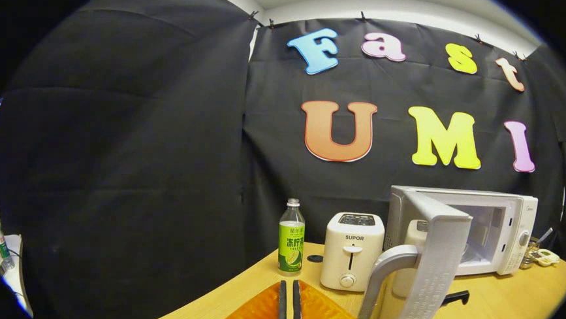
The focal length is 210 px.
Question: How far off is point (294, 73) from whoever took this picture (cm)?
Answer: 98.2 cm

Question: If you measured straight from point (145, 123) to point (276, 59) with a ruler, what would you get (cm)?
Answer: 76.4 cm

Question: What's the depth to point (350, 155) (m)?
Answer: 0.841 m

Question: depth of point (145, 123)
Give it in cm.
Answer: 58.1 cm

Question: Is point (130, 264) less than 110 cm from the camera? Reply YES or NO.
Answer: YES

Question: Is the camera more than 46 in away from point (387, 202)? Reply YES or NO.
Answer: NO

